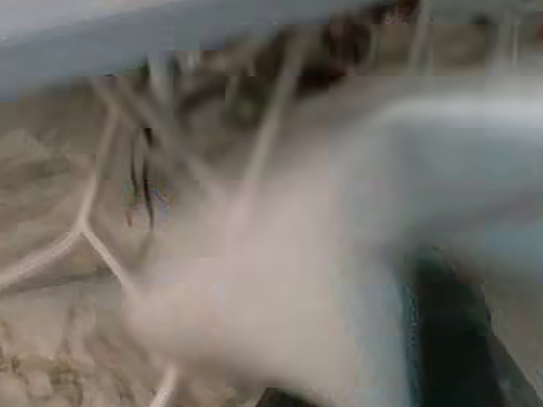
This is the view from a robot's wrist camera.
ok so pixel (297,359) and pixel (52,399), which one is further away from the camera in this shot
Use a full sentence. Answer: Seen from the camera, of pixel (297,359) and pixel (52,399) the further one is pixel (52,399).
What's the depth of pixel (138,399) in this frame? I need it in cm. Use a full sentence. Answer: The distance from the camera to pixel (138,399) is 106 cm.
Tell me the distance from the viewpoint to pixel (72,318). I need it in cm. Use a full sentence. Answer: From the viewpoint of this photo, pixel (72,318) is 121 cm away.
